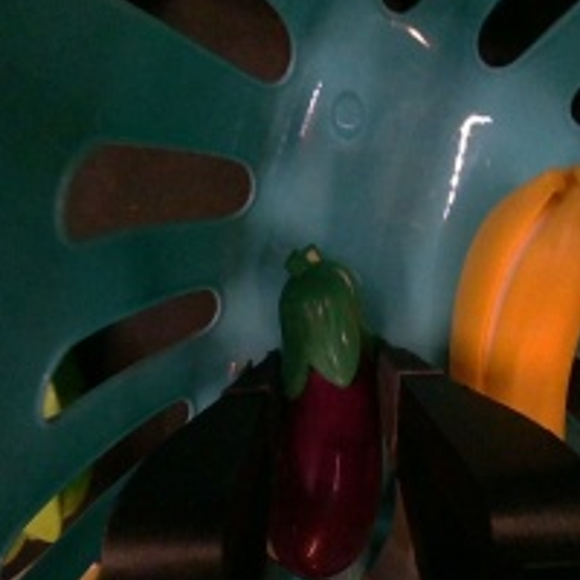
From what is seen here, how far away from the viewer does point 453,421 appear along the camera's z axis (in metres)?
0.09

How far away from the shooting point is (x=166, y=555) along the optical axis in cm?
7.0

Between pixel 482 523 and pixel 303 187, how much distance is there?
0.335 ft

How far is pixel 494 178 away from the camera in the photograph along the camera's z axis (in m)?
0.14

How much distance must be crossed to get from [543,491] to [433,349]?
0.290 ft

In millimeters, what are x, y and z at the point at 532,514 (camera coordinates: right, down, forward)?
(38, 27, 69)

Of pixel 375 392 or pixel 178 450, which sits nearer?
pixel 178 450

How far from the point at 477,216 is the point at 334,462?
77 mm

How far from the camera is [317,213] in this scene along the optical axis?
156 millimetres

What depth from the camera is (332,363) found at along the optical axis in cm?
12.6

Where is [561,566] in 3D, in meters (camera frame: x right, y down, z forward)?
(0.043, 0.033, 0.068)

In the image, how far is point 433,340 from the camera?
15.7 cm

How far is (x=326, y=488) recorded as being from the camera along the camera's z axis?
0.12 m

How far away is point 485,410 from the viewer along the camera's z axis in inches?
3.70

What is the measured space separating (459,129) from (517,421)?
0.08 meters

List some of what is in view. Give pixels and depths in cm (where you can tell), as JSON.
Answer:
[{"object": "teal basket", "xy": [108, 123]}, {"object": "yellow banana", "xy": [526, 297], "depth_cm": 13.0}, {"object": "eggplant", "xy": [329, 442], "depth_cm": 12.6}]

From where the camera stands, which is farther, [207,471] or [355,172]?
[355,172]

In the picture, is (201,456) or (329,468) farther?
(329,468)
